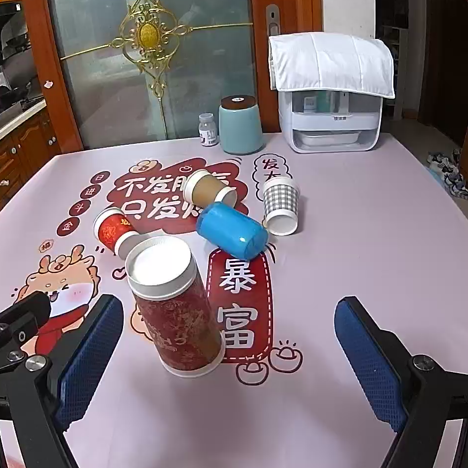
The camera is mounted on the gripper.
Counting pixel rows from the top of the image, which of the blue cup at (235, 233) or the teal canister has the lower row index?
The teal canister
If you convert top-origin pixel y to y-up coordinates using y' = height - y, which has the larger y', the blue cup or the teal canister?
The teal canister
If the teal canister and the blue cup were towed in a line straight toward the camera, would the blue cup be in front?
Yes
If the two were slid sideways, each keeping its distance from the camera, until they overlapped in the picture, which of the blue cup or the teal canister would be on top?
The blue cup
